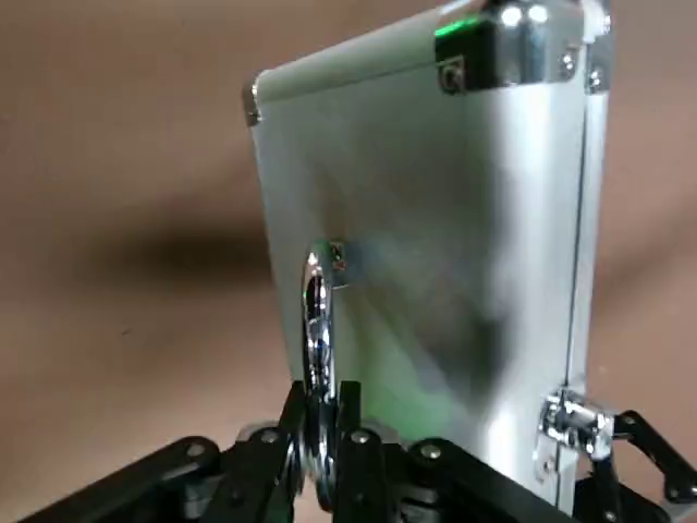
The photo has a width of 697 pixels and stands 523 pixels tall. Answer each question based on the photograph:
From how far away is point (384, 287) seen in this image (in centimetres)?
15.6

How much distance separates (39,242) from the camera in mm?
365

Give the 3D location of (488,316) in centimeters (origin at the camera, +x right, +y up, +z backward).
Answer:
(4.2, -1.5, -12.9)

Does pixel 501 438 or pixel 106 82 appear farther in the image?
pixel 106 82

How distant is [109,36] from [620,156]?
43.0 centimetres

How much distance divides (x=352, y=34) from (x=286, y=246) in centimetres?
22.2

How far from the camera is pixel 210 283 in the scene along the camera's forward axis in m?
0.386

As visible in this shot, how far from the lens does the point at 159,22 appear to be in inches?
12.55

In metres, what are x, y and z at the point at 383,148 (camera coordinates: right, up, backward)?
(0.011, 0.038, -0.137)

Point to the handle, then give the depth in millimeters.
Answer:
(316, 311), 142 millimeters

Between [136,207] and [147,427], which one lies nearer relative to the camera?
[136,207]

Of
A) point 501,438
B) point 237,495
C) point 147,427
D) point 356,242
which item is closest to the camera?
point 237,495

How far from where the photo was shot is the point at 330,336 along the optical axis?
0.144 meters

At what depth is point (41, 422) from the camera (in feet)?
1.379

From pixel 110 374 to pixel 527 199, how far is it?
425 millimetres

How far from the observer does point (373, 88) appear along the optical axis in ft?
0.436

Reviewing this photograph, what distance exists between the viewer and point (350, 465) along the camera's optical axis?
9.6 centimetres

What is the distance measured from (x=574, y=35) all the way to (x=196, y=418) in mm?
443

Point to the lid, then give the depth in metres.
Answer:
(413,185), 0.133 metres
